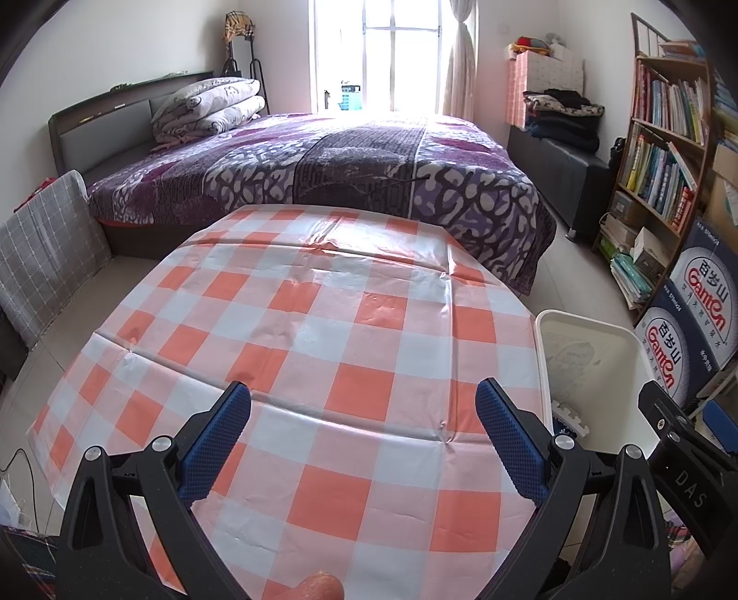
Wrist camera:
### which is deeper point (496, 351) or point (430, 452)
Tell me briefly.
Point (496, 351) is further away.

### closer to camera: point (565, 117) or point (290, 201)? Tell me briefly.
Point (290, 201) is the nearer one.

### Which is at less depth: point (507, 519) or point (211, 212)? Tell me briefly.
Point (507, 519), it seems.

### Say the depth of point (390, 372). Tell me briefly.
That's 0.28 metres.

